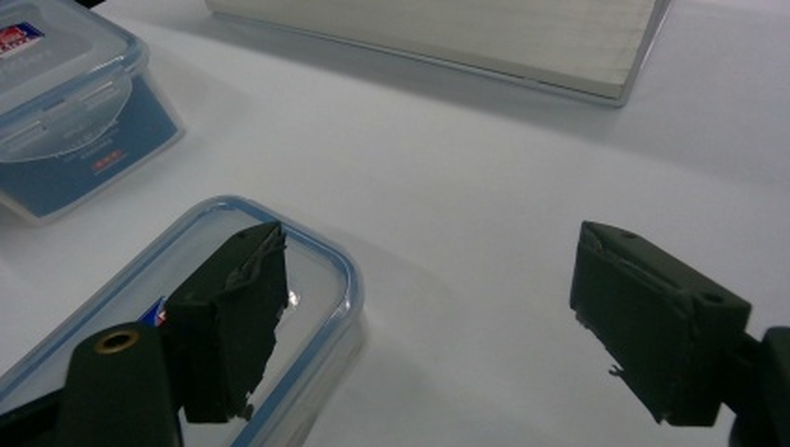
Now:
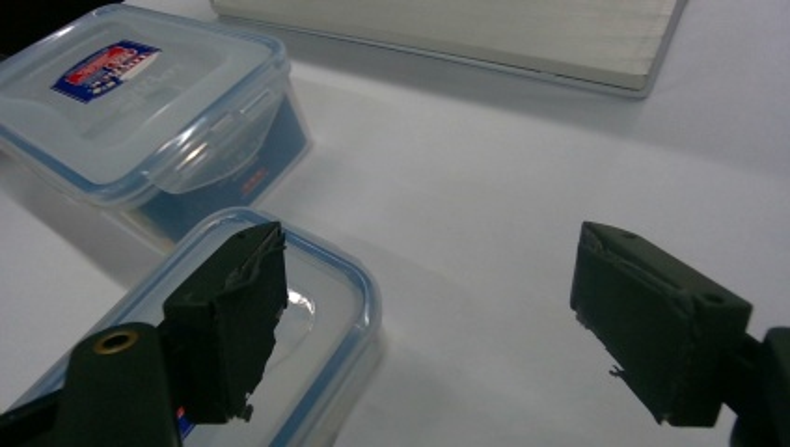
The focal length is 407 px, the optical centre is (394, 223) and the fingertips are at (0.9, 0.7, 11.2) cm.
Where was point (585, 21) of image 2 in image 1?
[568, 32]
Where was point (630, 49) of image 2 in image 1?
[609, 60]
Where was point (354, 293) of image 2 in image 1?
[337, 278]
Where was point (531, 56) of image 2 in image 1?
[516, 63]
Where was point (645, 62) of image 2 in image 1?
[622, 72]
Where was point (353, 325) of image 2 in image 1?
[335, 308]
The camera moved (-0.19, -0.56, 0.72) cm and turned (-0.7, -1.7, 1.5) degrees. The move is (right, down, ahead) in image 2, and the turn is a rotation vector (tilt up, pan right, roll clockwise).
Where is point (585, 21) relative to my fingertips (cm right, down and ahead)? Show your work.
Same point in image 1: (568, 32)
Lens distortion: small
With the camera's turn undone = (568, 32) rotated by (0.7, 1.7, -1.5) degrees = (578, 19)
Disparity in x = 578 - 585 = -7 px, too small to triangulate
Depth by eye ≈ 27.2 cm
Right of the camera ≈ 13.0 cm
Down from the camera ≈ -13.6 cm
Offset = (right, down, depth) - fingertips = (13.0, -13.6, 27.2) - (0.9, 0.7, 11.2) = (12.1, -14.3, 16.0) cm
Between the fingers? no
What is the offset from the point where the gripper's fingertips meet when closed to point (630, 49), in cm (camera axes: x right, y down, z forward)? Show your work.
Same point in image 1: (609, 60)
Lens distortion: small
With the camera's turn undone = (609, 60) rotated by (0.7, 1.7, -1.5) degrees = (621, 46)
Disparity in x = 621 - 630 = -9 px, too small to triangulate
Depth by eye ≈ 24.7 cm
Right of the camera ≈ 14.5 cm
Down from the camera ≈ -10.7 cm
Offset = (right, down, depth) - fingertips = (14.5, -10.7, 24.7) - (0.9, 0.7, 11.2) = (13.6, -11.4, 13.5) cm
Between the fingers? no
